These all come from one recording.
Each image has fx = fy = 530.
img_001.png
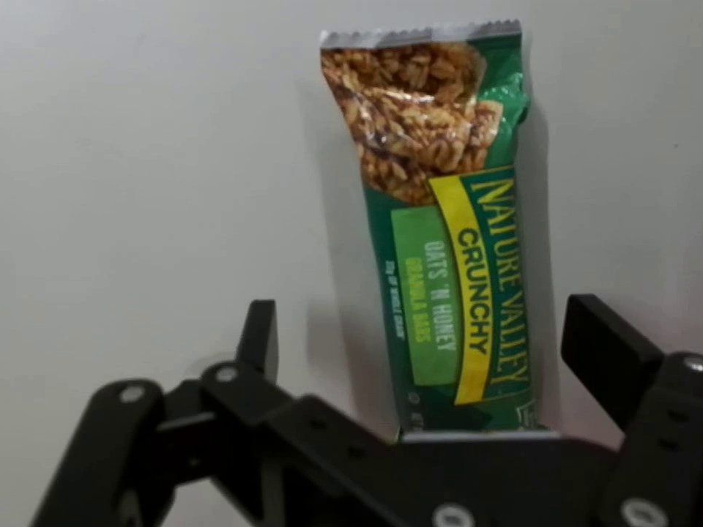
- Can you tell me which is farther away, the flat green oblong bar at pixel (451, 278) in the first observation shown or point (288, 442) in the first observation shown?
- the flat green oblong bar at pixel (451, 278) in the first observation shown
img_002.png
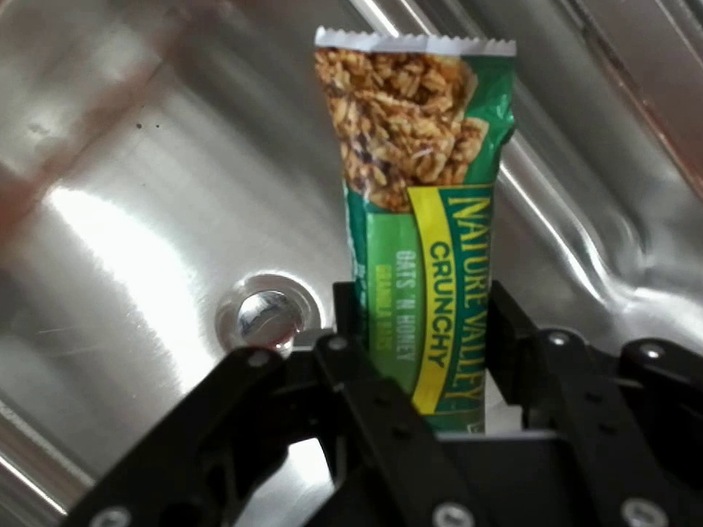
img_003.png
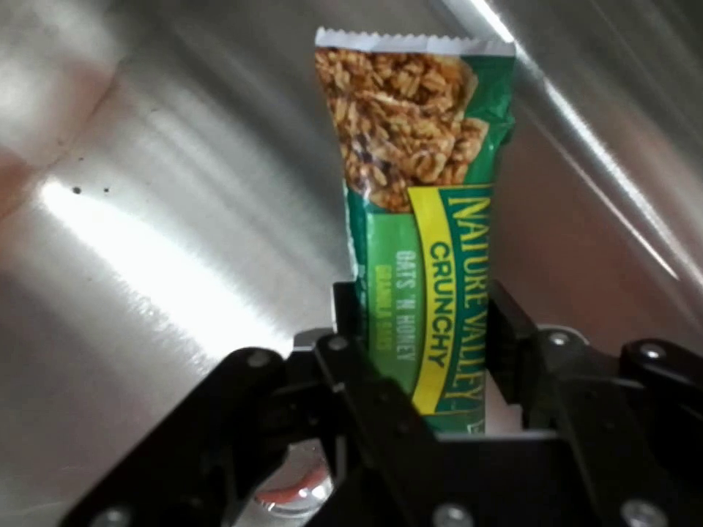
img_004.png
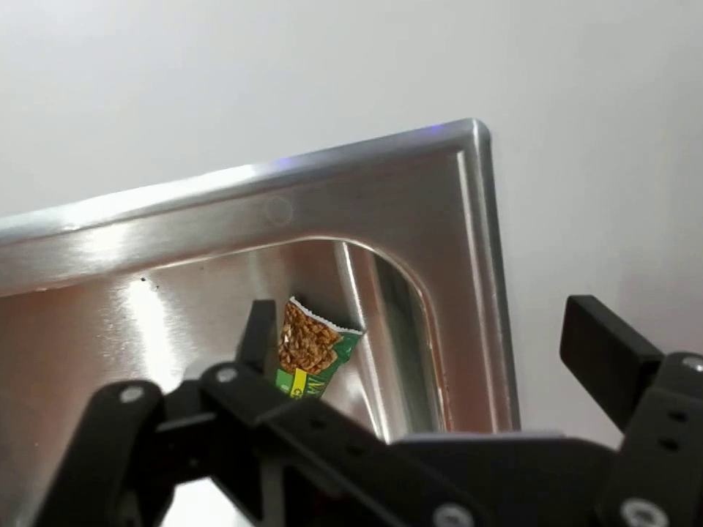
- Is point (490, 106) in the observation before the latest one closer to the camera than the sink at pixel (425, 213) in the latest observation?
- yep
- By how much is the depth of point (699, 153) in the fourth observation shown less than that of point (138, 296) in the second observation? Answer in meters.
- 0.119 meters
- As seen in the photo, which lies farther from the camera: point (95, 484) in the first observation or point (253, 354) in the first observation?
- point (253, 354) in the first observation
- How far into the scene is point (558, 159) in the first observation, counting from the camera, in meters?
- about 0.161 meters
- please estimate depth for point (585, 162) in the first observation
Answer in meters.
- about 0.162 meters
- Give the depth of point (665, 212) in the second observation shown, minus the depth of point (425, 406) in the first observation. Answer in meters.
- 0.086 meters
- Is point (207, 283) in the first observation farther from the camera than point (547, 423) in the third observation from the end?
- yep
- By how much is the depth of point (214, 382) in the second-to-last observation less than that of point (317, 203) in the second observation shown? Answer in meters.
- 0.209 meters
